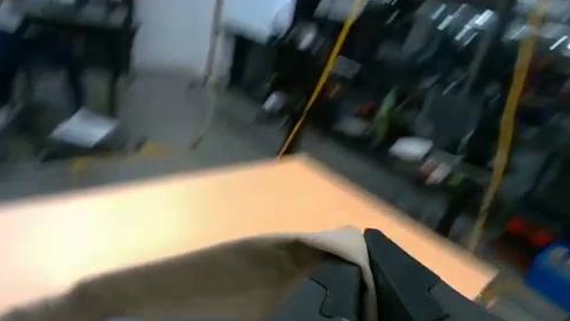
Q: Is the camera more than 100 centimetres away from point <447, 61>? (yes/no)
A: yes
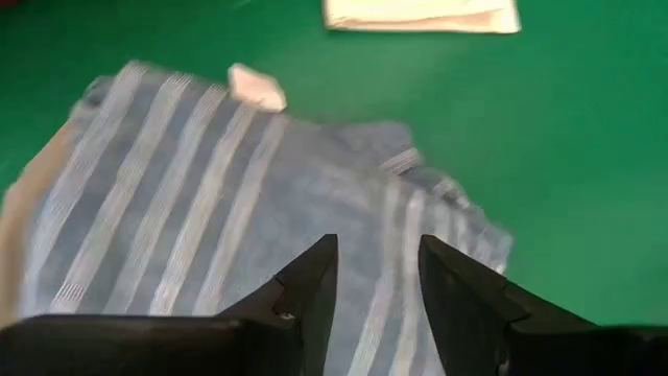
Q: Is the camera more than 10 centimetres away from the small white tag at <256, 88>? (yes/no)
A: yes
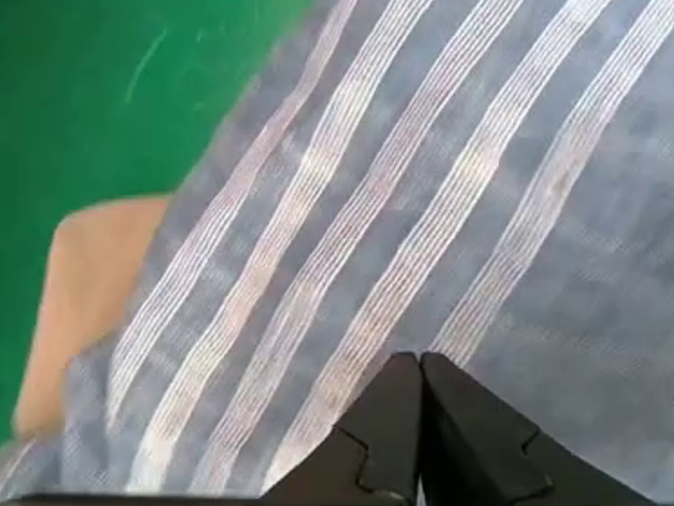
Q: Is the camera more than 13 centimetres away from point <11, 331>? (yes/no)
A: yes
